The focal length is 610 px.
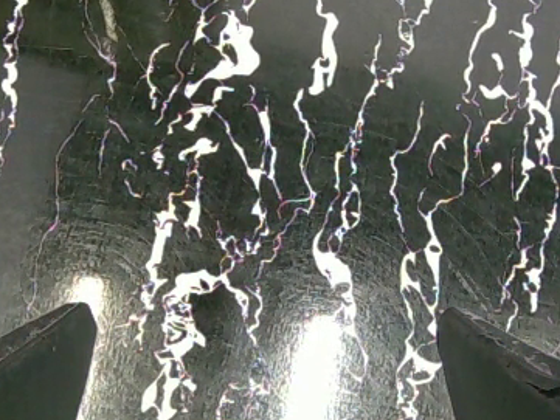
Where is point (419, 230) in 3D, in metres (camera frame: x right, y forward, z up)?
(0.084, 0.364, -0.012)

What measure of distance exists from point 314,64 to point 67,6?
0.481 feet

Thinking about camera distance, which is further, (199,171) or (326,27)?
(326,27)

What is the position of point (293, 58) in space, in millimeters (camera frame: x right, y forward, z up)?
(8, 368, 90)

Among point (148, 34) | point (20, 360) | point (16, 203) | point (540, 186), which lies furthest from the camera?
point (540, 186)

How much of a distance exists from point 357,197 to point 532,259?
117mm

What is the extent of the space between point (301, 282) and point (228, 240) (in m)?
0.049

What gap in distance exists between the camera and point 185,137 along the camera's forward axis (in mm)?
352

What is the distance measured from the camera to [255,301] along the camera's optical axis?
0.344 metres

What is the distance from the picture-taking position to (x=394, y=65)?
377 millimetres

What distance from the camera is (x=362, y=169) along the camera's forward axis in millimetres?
365

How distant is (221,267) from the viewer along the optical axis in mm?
344

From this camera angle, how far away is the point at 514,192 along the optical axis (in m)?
0.377

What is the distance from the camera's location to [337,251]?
0.355 m

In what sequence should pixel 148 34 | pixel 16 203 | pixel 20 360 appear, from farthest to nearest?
pixel 148 34 > pixel 16 203 > pixel 20 360

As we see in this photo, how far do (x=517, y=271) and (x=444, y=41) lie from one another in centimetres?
15.0

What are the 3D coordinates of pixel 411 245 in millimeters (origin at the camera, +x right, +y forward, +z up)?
(79, 362, -22)

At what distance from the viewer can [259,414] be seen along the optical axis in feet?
1.102

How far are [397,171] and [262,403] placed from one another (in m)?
0.159

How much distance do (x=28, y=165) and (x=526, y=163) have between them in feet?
0.976

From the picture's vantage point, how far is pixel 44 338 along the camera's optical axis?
0.386 ft

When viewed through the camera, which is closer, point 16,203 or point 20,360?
point 20,360

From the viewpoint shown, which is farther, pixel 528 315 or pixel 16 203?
pixel 528 315
